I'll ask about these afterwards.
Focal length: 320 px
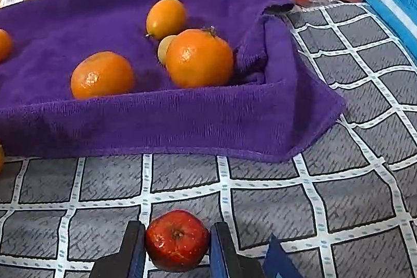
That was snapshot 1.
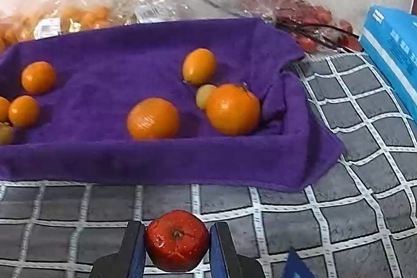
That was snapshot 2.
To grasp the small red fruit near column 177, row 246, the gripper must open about 2.3 centimeters.
